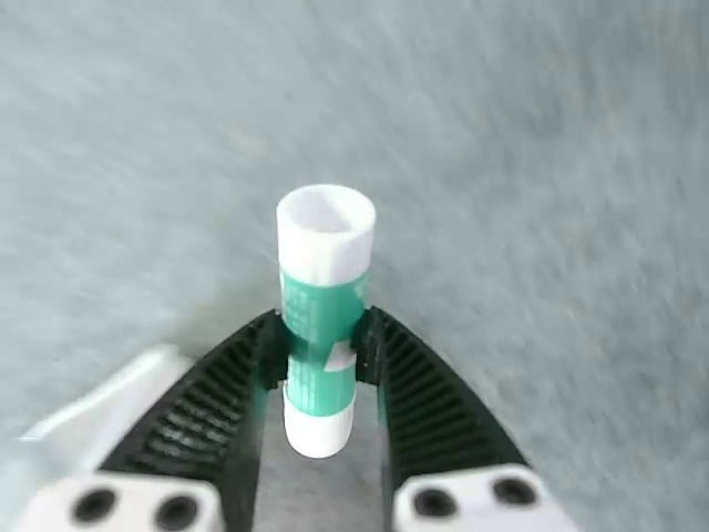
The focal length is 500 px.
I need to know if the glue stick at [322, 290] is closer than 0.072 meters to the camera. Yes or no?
No
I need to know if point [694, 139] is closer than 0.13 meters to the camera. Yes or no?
No
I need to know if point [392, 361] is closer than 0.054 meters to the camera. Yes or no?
No
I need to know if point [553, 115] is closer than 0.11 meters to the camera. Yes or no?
No
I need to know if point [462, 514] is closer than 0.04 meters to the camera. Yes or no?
No
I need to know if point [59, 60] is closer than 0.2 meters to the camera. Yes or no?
No
